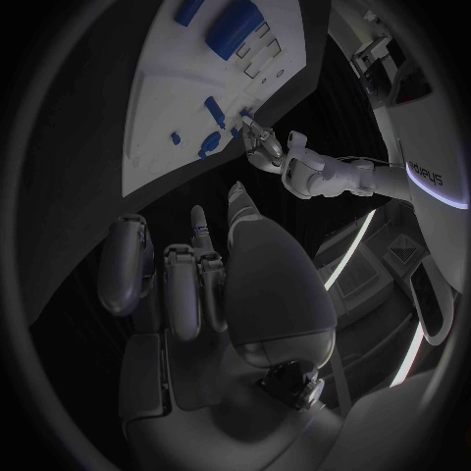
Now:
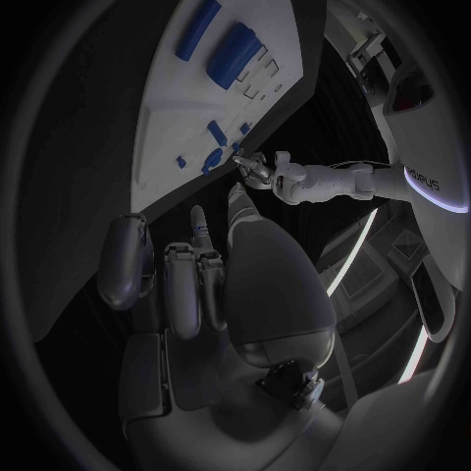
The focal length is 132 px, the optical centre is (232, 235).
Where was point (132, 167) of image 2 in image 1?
[124, 139]
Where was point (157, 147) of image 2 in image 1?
[150, 117]
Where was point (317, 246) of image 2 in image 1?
[313, 245]
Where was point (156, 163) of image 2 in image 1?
[149, 136]
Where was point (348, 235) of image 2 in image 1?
[345, 234]
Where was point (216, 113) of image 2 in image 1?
[214, 89]
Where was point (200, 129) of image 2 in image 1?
[197, 104]
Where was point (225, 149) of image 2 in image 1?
[223, 133]
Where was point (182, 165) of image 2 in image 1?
[176, 141]
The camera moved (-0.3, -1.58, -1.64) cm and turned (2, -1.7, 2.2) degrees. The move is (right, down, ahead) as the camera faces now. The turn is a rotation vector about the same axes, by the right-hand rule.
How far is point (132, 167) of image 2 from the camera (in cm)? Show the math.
In image 1: (124, 139)
Lens distortion: too large to triangulate
Depth by eye ≈ 15.1 cm
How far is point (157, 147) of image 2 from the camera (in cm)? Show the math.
In image 1: (150, 117)
Lens distortion: too large to triangulate
Depth by eye ≈ 14.1 cm
